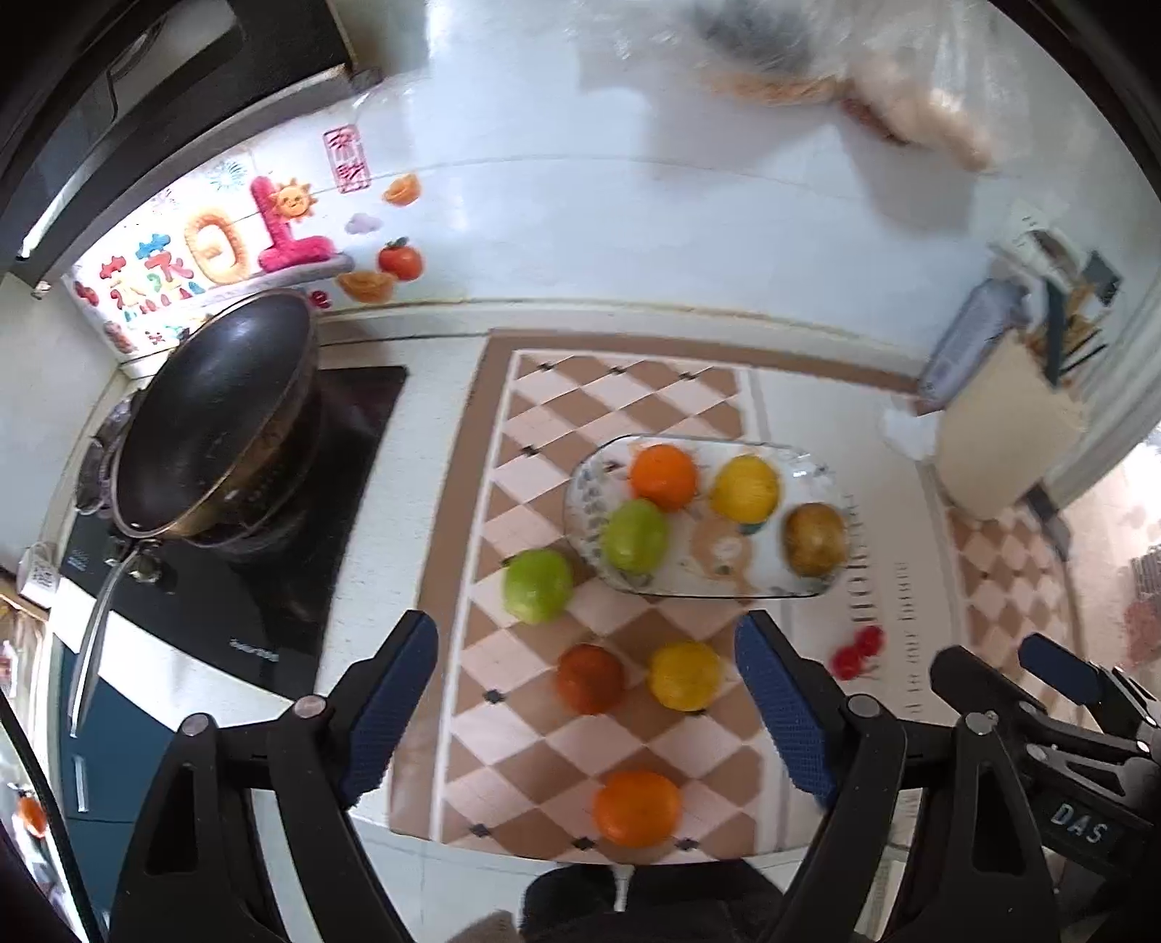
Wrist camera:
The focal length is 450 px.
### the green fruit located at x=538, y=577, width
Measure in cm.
Just about 5.4 cm.

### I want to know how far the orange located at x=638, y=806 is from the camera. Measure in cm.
The camera is 25.2 cm from the orange located at x=638, y=806.

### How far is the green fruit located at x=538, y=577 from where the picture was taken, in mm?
Around 335 mm.

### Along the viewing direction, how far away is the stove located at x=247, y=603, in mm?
Somewhere near 358 mm.

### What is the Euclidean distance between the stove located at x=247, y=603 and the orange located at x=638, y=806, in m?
The distance is about 0.418 m.

